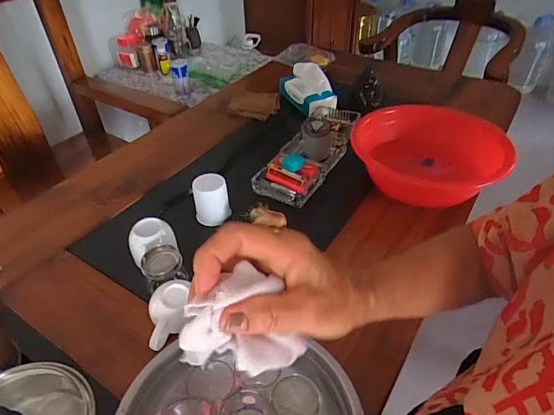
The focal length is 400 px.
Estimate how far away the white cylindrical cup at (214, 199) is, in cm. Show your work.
Edge pixels: (207, 173), (215, 226)
Physical span ≈ 10.5 cm
Span in pixels = √((215 - 207)² + (226 - 173)²) = 54 px
Distance from the camera = focal length × physical span / span in pixels = 400 × 10.5 / 54 = 77.8 cm
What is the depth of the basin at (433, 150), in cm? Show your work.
Edge pixels: (350, 142), (516, 162)
Physical span ≈ 36.1 cm
Span in pixels = √((516 - 350)² + (162 - 142)²) = 167 px
Distance from the camera = focal length × physical span / span in pixels = 400 × 36.1 / 167 = 86.5 cm
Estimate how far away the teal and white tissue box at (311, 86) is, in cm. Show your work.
Edge pixels: (280, 93), (334, 93)
Physical span ≈ 15.1 cm
Span in pixels = 334 - 280 = 54 px
Distance from the camera = focal length × physical span / span in pixels = 400 × 15.1 / 54 = 111.9 cm
